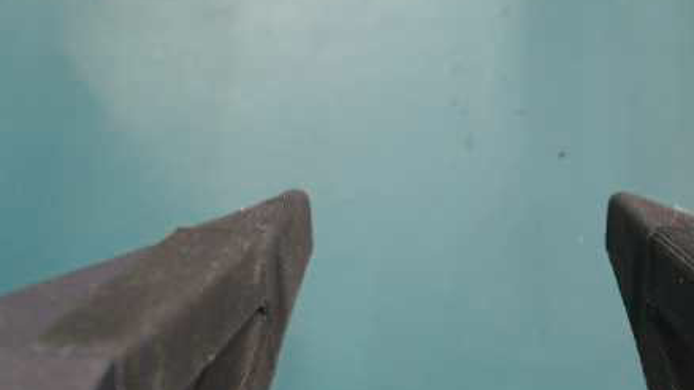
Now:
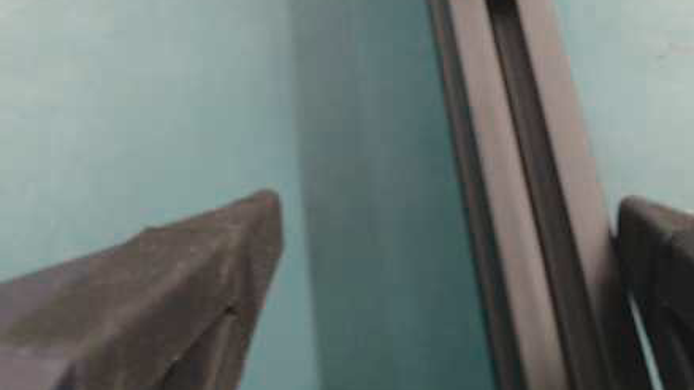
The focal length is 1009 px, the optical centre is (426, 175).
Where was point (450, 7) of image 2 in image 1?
out of view
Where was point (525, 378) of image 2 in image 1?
out of view
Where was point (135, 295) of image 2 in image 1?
on the gripper
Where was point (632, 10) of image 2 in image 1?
out of view
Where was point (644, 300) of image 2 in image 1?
on the gripper
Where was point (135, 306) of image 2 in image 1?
on the gripper
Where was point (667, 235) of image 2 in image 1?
on the gripper
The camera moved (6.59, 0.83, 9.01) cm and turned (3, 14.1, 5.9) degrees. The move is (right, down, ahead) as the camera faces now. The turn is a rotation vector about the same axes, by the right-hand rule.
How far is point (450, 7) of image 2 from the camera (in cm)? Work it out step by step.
In image 1: out of view, so can't triangulate
Depth by eye ~ 18.3 cm
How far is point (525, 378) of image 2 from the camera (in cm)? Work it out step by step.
In image 1: out of view, so can't triangulate
Depth by eye ~ 14.5 cm
